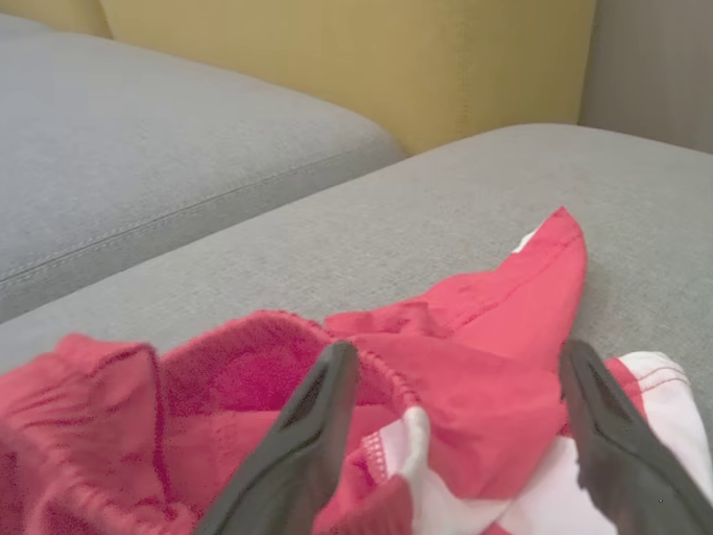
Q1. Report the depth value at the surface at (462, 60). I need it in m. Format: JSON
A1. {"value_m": 0.604}

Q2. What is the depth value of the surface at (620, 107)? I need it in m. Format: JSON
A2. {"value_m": 0.752}

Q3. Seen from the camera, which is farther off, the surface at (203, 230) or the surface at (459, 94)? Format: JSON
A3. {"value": "surface at (459, 94)"}

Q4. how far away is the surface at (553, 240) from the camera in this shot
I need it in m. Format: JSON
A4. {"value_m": 0.250}

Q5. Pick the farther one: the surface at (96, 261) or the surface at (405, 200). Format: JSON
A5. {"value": "surface at (96, 261)"}

